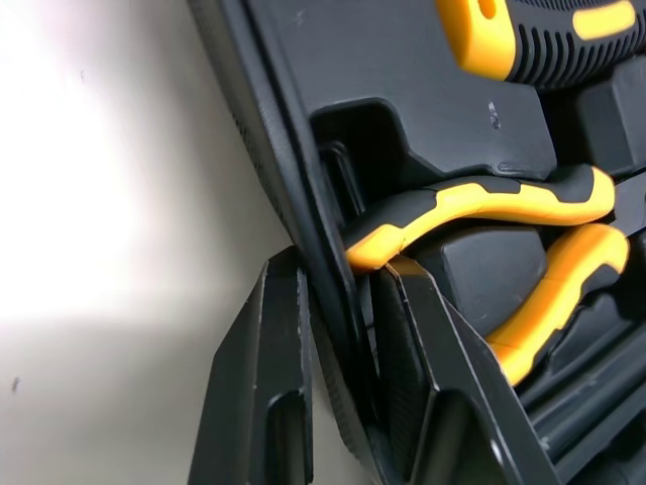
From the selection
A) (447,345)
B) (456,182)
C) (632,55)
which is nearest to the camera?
(447,345)

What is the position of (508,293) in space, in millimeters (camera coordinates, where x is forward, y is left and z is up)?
(105, -49, -14)

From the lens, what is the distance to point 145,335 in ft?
0.31

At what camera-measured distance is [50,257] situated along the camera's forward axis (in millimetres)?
90

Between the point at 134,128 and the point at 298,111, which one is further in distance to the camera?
the point at 134,128

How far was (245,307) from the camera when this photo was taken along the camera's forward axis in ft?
0.22

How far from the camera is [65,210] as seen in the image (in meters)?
0.09

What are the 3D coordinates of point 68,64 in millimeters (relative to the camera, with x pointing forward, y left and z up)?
(98, 64, 44)

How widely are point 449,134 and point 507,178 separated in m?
0.02

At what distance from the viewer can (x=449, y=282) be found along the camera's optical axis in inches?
3.65

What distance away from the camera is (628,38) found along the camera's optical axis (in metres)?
0.13

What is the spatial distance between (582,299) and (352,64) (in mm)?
96

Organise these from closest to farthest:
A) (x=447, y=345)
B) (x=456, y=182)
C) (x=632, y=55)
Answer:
(x=447, y=345)
(x=456, y=182)
(x=632, y=55)

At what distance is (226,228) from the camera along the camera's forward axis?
4.12 inches

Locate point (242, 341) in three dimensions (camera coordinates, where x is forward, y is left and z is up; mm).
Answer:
(64, 13, -16)

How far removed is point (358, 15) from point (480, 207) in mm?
51

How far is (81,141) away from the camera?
0.10 meters

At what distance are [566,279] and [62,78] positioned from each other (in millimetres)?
142

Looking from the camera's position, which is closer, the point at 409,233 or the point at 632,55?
the point at 409,233

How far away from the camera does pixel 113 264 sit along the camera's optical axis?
9.4 cm

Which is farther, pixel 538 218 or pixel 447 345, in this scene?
pixel 538 218

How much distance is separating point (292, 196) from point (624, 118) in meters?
0.12

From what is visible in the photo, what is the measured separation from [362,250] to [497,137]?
0.177 feet
